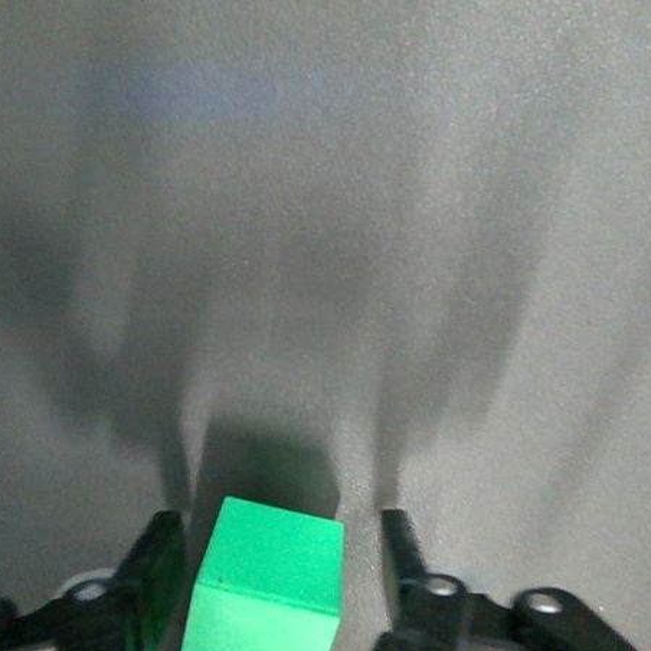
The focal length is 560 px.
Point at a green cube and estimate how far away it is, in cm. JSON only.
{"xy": [265, 604], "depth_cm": 12.8}
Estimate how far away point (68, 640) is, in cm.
9.4
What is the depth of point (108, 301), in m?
0.155
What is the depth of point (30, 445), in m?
0.169
